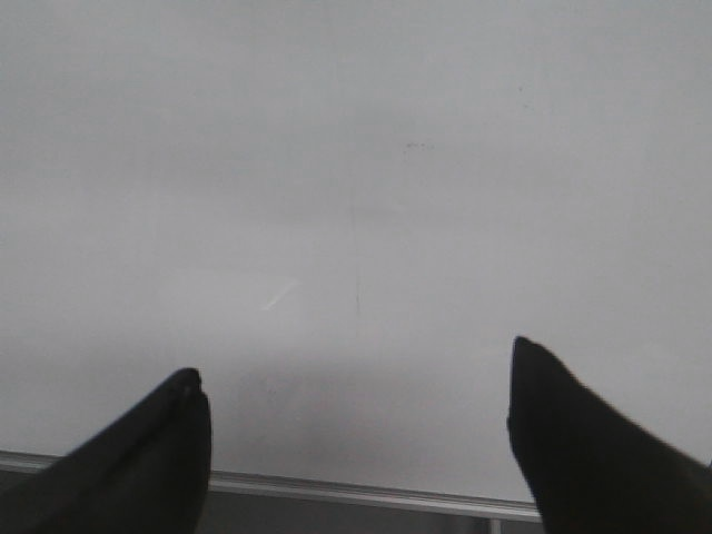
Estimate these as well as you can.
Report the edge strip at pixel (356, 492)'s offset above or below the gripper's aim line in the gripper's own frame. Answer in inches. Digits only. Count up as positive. -8.7
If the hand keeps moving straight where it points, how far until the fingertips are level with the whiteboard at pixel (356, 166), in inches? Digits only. 6.9
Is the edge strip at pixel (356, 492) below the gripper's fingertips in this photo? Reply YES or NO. YES.
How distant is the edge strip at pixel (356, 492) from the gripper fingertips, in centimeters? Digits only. 30.4
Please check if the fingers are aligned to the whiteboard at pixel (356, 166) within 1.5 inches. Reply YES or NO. YES.
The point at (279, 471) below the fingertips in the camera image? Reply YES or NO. YES.
